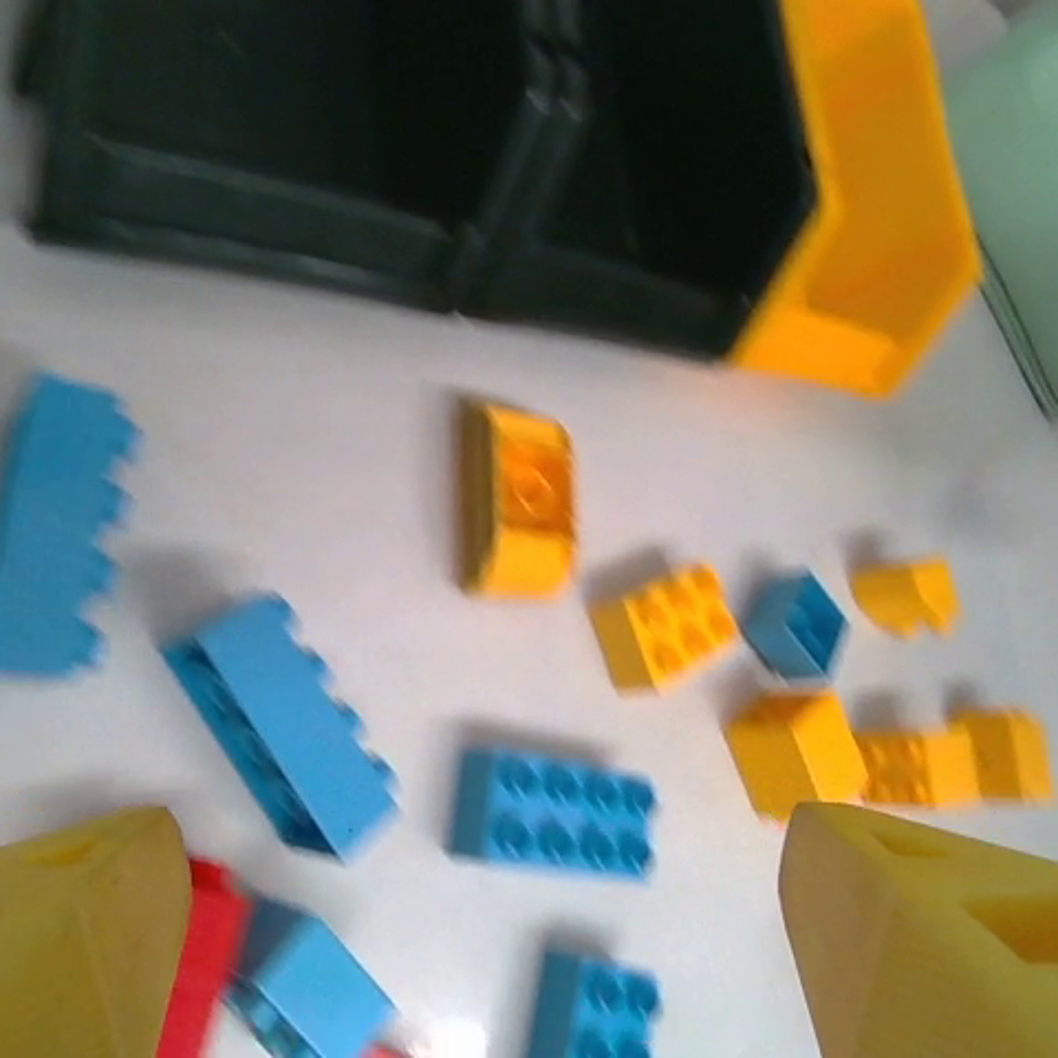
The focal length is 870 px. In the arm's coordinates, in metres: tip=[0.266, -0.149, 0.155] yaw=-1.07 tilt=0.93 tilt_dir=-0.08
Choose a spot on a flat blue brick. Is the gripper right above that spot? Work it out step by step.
Flat blue brick: at (554, 810)
Going straight down, the gripper lands at: (127, 818)
Gap right in the image ≈ 0.115 m
Gap up in the image ≈ 0.000 m
Image right, in the arm's axes = (cos(yaw), sin(yaw)) = (cos(-1.07), sin(-1.07)) = (0.480, -0.877)
Image up, in the arm's axes = (-sin(yaw), cos(yaw)) = (0.877, 0.480)
Move = gap right × image right + gap up × image up = 0.115 × (0.480, -0.877) + 0.000 × (0.877, 0.480) = (0.055, -0.101) m
Goal = tip + move = (0.266, -0.149) + (0.055, -0.101) = (0.321, -0.250) m
Length of the move = √(0.055² + (-0.101)²) = 0.115 m
Lined up (within 0.02 m)? 0.115 ≥ 0.02, so no
